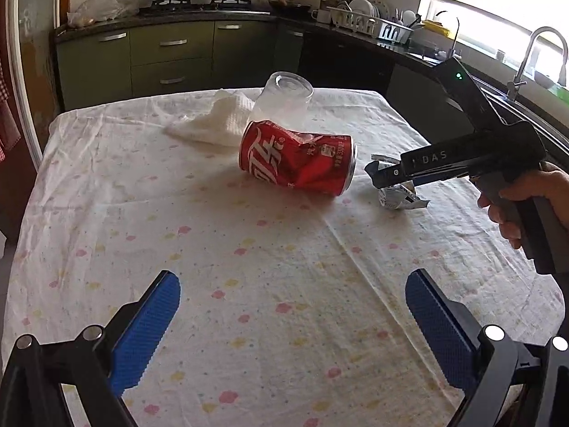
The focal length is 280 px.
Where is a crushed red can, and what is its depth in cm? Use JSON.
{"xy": [285, 157], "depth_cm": 26.0}
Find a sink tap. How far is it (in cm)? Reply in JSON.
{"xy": [512, 94], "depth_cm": 86.1}
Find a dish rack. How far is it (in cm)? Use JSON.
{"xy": [378, 28], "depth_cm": 117.5}
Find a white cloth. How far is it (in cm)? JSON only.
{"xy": [292, 368], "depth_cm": 15.7}
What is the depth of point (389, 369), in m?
0.161
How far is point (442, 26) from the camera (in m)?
1.131
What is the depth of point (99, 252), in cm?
19.3
